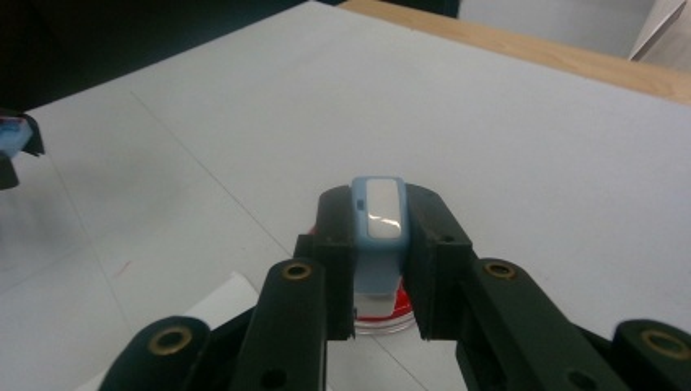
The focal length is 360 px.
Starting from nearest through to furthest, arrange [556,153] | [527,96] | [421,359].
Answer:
[421,359] → [556,153] → [527,96]

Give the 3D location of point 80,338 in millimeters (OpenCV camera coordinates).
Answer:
(-144, 78, 192)

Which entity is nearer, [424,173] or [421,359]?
[421,359]

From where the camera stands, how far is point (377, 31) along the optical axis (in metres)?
0.428

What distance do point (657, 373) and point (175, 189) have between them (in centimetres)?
28.0

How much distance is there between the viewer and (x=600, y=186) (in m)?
0.227

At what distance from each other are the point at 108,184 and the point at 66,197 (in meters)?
0.032

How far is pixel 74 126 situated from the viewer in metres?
0.348

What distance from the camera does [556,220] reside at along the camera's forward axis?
0.212 m

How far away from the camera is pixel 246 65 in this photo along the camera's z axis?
1.311 ft

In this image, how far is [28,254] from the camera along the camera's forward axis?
0.238 m

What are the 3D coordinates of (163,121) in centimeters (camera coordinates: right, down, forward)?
(-17.3, -7.0, 33.7)

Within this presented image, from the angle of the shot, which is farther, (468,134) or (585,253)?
(468,134)

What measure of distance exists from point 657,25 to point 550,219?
1757 millimetres

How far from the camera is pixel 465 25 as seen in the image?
0.458 metres

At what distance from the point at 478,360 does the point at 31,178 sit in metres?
0.372

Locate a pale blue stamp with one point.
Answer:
(380, 212)

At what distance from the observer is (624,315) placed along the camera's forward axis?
0.170 metres
